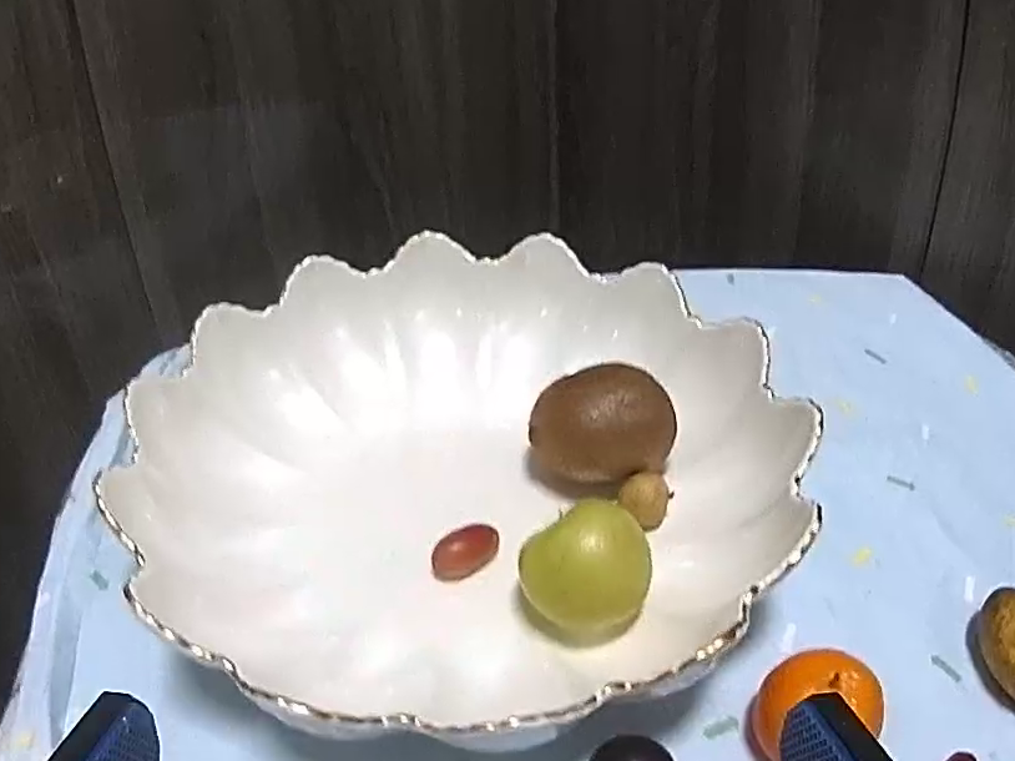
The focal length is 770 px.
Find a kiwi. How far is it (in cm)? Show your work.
Pixel: (605, 424)
Endpoints: (528, 442), (673, 407)
Span in the image = sqrt((673 - 528)**2 + (442 - 407)**2) = 149 px
True span ~ 6.3 cm
Distance from the camera = focal length * true span / span in the image = 770 * 6.3 / 149 = 32.6 cm
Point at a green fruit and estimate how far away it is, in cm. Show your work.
Pixel: (585, 570)
Endpoints: (535, 613), (644, 535)
Span in the image = sqrt((644 - 535)**2 + (613 - 535)**2) = 134 px
True span ~ 4.8 cm
Distance from the camera = focal length * true span / span in the image = 770 * 4.8 / 134 = 27.6 cm
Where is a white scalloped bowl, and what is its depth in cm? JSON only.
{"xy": [349, 424], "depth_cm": 37.8}
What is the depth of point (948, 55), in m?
0.398
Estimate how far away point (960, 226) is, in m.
0.462
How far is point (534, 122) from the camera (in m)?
0.687
